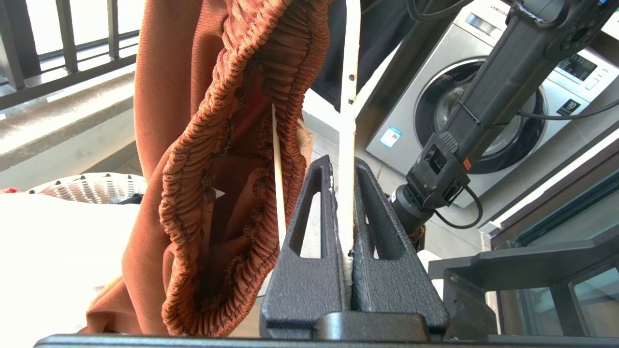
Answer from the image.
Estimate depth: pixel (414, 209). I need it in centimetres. 61.7 cm
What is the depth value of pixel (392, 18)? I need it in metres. 0.698 m
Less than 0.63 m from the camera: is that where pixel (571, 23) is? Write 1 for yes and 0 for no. 1
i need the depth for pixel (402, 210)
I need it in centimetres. 62.3 cm
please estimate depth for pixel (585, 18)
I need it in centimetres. 32.1 cm
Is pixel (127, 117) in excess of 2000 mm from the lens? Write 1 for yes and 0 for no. 0
